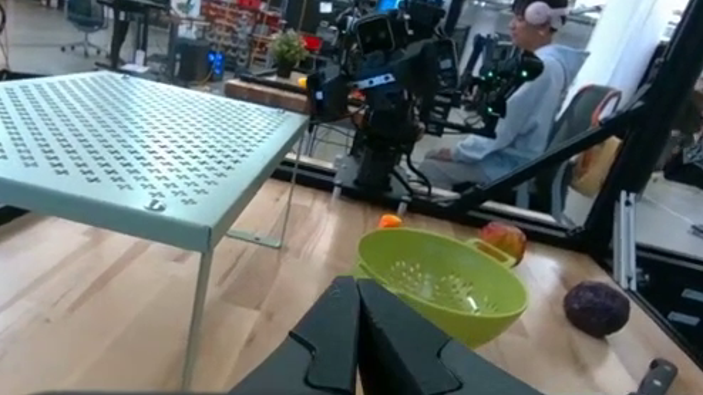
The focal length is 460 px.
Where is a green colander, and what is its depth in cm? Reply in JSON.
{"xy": [451, 277], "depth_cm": 45.0}
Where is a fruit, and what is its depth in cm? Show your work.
Pixel: (498, 235)
Opposite edges: (488, 224), (524, 252)
Size in the image = √((524 − 488)² + (252 − 224)²) = 46 px
Real size ≈ 5.7 cm
Distance from the camera = focal length × real size ÷ size in the image = 460 × 5.7 ÷ 46 = 57.0 cm
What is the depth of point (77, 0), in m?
3.842
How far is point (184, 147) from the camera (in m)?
0.293
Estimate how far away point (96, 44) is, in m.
3.767
